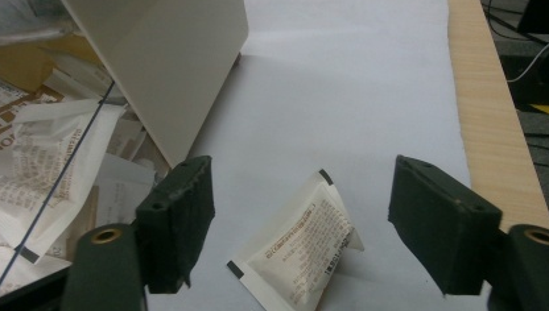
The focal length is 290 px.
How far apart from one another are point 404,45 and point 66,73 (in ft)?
0.817

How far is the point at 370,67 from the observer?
0.764 ft

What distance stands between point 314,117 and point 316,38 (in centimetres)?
10.7

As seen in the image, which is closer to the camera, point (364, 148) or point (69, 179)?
point (69, 179)

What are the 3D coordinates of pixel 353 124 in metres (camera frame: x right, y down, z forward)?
(0.053, -0.021, 0.195)

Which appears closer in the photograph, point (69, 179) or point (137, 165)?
point (69, 179)

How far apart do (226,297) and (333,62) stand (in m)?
0.195

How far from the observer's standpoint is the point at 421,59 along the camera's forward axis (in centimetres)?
23.3

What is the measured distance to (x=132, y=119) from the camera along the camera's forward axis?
0.410 ft

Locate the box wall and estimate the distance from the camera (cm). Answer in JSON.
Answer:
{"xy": [160, 56], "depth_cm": 13.4}

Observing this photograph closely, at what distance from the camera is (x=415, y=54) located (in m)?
0.238

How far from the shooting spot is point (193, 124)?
17.2 cm

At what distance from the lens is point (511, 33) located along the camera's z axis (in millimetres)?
1356

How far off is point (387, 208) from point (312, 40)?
179mm

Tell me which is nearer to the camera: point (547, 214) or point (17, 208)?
point (17, 208)

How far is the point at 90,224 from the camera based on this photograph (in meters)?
0.108

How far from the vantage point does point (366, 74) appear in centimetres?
22.8

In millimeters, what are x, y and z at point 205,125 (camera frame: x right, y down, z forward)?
(-50, -22, 208)
